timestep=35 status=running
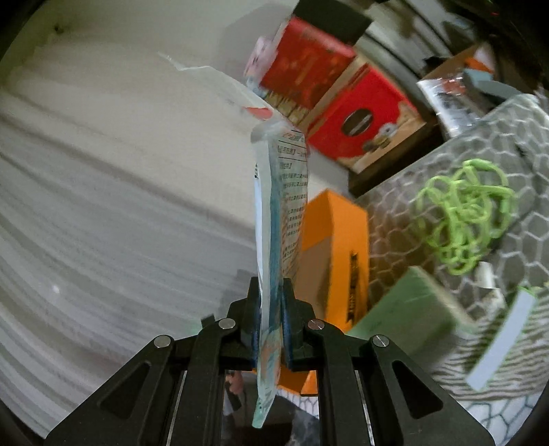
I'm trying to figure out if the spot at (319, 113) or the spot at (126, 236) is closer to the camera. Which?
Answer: The spot at (126, 236)
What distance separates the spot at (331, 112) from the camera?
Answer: Around 522 mm
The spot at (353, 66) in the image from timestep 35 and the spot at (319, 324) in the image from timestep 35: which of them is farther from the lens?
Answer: The spot at (353, 66) in the image from timestep 35
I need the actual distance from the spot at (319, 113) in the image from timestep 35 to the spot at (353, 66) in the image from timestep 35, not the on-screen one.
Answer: Around 202 mm
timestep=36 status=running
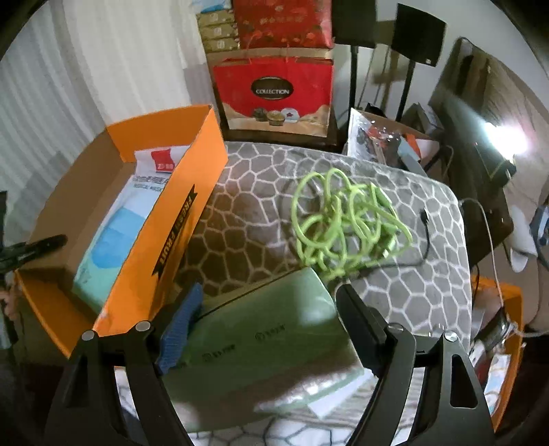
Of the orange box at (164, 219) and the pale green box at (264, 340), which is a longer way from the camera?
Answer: The orange box
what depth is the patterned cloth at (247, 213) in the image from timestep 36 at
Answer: Around 247 mm
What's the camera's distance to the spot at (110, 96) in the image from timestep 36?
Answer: Around 268 mm
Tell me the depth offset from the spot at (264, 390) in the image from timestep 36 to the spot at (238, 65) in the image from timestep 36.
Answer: Around 354 mm
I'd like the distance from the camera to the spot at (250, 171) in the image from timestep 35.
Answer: Around 585 mm
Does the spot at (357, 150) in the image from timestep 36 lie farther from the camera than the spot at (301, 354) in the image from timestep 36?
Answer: Yes
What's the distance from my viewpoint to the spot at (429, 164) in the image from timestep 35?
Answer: Around 238 mm
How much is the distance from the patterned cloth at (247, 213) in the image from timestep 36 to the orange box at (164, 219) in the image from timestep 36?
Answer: Around 106 mm
